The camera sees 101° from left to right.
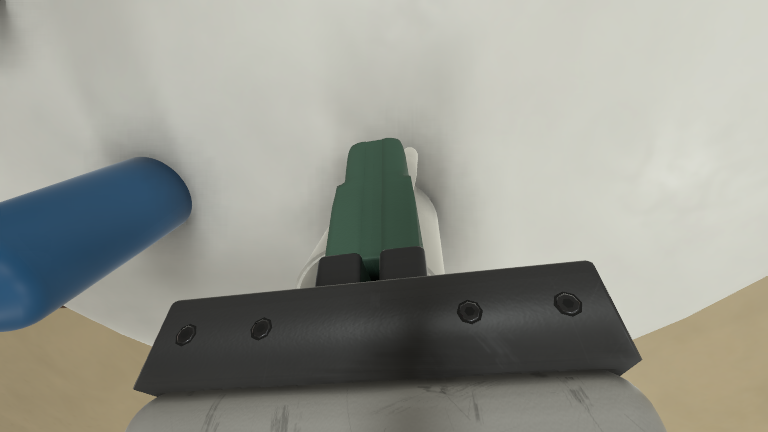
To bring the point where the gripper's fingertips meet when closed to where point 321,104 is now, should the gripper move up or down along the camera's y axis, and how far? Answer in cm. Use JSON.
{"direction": "up", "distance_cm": 6.8}

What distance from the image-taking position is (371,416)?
5.2cm

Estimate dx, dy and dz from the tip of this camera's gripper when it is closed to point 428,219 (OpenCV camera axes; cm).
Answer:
(3.1, 1.8, 9.1)

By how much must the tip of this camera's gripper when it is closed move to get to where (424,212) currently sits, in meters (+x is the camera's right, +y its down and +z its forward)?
(0.029, 0.013, 0.095)

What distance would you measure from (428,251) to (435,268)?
1.2cm

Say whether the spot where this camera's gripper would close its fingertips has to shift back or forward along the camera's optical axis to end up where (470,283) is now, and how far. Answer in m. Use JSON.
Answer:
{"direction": "back", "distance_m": 0.066}

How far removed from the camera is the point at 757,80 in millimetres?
202

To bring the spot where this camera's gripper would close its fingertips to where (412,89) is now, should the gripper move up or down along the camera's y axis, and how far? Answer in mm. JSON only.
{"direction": "up", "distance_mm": 75}

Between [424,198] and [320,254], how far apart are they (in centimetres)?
10.9

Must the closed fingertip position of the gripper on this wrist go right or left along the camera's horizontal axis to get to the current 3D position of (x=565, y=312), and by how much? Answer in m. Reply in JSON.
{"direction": "right", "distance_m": 0.033}

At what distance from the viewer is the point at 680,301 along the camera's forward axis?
279 mm

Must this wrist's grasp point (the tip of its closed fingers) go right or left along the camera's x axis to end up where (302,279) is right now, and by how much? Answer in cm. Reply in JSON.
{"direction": "left", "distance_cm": 4.6}

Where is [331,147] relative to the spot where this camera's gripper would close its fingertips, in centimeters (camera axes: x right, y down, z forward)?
(-4.2, -3.9, 12.2)

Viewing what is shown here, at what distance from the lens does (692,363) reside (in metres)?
1.205

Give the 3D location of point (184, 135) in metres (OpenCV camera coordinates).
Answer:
(-0.165, -0.067, 0.262)

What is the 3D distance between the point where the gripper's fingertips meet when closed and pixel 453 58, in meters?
0.133

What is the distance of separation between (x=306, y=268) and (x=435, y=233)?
0.297 ft

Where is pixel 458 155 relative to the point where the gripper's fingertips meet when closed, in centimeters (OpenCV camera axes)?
(5.7, -3.1, 11.4)

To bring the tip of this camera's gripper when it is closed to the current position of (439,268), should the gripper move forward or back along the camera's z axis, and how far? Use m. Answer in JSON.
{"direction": "forward", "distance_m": 0.051}

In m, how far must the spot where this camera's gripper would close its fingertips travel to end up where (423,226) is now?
0.081
